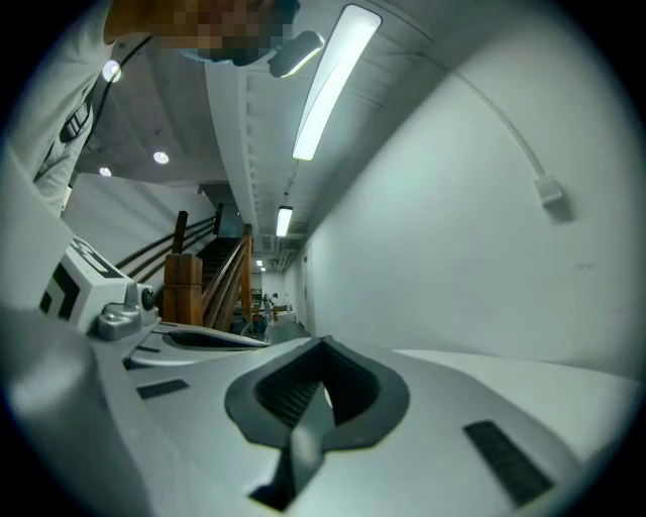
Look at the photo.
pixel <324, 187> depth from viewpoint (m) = 2.23
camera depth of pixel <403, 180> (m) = 0.90
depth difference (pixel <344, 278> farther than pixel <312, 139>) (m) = 0.65
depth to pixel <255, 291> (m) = 4.83
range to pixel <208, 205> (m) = 3.63
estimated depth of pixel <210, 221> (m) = 3.75
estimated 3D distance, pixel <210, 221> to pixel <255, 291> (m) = 2.61
